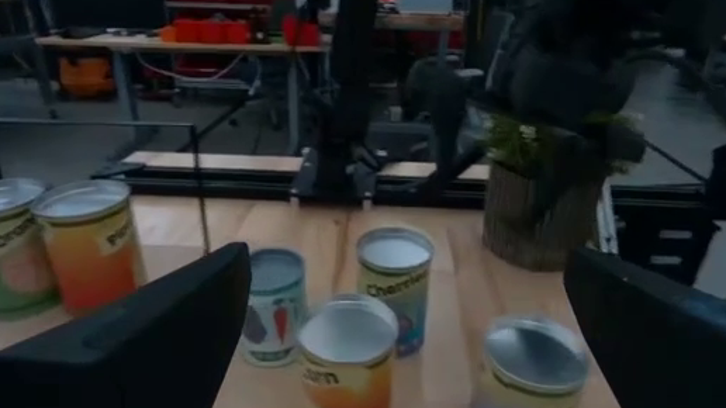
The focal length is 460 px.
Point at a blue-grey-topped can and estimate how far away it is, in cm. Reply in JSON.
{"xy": [276, 311], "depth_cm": 37.7}
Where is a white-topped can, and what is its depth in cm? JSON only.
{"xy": [535, 367], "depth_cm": 28.5}
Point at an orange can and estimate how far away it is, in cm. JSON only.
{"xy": [85, 215], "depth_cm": 34.2}
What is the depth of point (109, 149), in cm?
336.5
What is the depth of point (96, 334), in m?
0.062
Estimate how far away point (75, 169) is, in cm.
301.8
